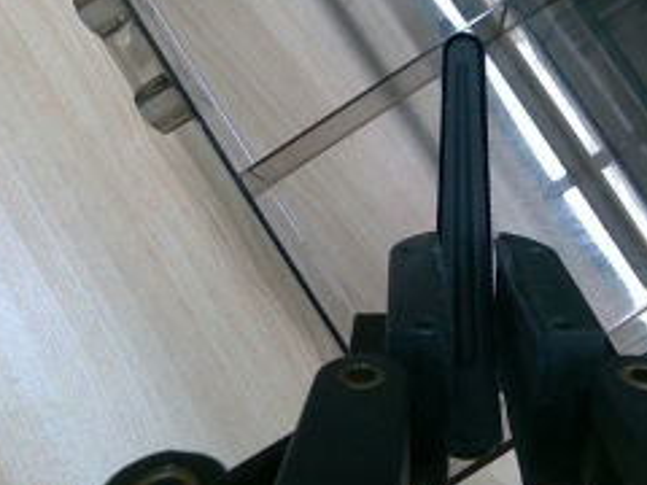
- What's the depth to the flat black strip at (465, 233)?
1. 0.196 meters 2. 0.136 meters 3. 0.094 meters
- 3. 0.094 meters
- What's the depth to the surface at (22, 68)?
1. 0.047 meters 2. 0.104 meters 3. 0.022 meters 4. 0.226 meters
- 4. 0.226 meters
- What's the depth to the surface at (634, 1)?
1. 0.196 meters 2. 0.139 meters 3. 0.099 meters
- 1. 0.196 meters
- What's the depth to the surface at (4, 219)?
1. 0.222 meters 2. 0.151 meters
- 1. 0.222 meters
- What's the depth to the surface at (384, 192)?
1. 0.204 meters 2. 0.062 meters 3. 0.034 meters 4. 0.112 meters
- 1. 0.204 meters
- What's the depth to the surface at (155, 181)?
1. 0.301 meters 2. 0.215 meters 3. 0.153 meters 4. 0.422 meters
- 2. 0.215 meters
